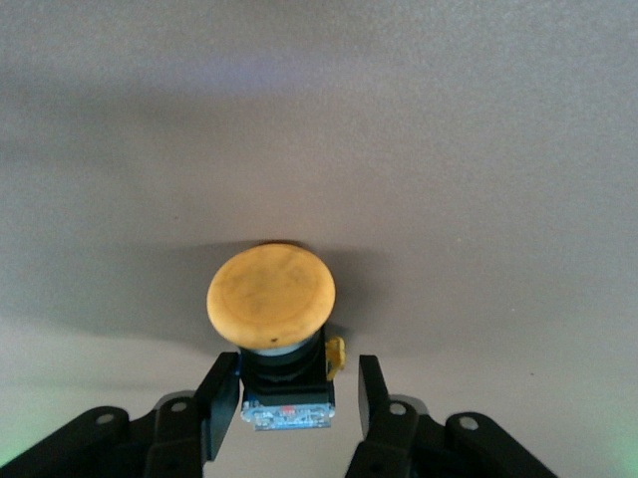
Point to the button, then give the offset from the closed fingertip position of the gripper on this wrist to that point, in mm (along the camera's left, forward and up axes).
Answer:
(271, 299), offset (4, -53, 46)

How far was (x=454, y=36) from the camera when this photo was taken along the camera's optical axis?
8.9 centimetres

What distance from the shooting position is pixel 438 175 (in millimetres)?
113

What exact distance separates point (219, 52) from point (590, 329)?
179 mm

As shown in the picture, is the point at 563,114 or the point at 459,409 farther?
the point at 459,409

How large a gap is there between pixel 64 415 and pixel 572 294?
0.25 meters

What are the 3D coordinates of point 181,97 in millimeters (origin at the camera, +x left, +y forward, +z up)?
(35, 97, 37)

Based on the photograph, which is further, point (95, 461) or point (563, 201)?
point (563, 201)

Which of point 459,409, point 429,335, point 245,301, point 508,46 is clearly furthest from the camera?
point 459,409

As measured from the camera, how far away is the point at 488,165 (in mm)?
112

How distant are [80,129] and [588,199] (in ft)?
0.49

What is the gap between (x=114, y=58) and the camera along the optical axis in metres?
0.09

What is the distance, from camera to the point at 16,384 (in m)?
0.18

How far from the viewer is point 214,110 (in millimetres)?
99

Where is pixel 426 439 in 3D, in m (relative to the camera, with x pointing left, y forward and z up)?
(-0.029, 0.109, -0.056)

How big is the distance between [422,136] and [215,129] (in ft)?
0.18

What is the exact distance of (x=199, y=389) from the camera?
129mm

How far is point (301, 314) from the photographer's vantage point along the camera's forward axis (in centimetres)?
10.9
